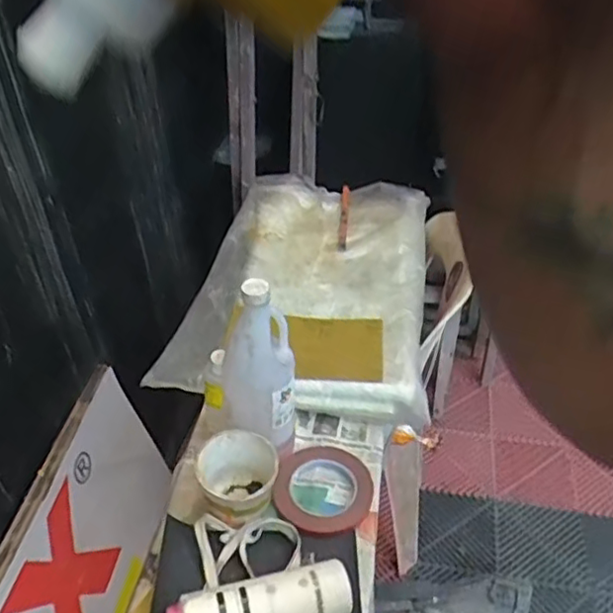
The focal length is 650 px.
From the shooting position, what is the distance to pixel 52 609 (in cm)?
105.8

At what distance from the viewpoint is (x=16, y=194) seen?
1016mm

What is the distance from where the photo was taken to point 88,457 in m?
1.19

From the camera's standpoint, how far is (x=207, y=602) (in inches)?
24.63

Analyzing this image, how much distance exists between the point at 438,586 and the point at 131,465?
70.8cm

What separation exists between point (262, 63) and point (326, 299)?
2.890 feet

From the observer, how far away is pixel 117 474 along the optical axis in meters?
1.26

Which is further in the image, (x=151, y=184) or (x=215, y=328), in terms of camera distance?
(x=151, y=184)

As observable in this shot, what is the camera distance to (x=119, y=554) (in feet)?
4.10

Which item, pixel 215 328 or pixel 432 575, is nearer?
pixel 215 328

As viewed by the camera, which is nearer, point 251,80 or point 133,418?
point 133,418

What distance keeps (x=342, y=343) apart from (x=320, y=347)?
0.04 meters

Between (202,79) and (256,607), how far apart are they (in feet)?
4.17

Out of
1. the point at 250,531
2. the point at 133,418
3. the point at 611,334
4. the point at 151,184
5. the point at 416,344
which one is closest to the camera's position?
the point at 611,334

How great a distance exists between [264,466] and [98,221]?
707 millimetres

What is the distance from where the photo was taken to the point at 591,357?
268 mm

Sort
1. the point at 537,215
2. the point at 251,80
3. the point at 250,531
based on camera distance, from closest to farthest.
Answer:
the point at 537,215, the point at 250,531, the point at 251,80

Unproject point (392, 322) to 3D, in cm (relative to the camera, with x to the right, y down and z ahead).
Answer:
(13.2, 2.5, 100.0)

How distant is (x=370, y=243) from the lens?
1.17 meters

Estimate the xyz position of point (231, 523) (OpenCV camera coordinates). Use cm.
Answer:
(-8.6, 25.0, 74.9)

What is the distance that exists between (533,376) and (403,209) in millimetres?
1013

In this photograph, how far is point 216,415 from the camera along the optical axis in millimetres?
864

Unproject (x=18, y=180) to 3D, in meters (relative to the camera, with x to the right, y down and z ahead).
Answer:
(-0.454, -0.199, 1.021)
